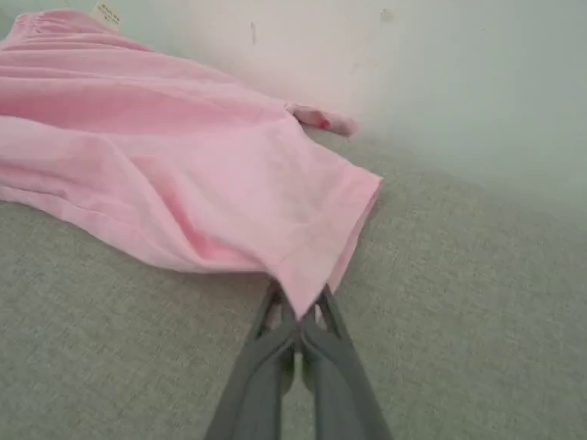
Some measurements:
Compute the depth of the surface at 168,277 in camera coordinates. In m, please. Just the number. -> 0.182
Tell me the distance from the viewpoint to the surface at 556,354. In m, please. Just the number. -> 0.181
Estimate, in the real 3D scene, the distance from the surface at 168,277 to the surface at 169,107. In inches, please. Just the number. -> 4.7
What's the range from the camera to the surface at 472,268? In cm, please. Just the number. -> 21.3
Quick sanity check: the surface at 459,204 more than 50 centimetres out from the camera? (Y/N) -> N
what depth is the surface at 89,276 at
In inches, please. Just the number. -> 7.1
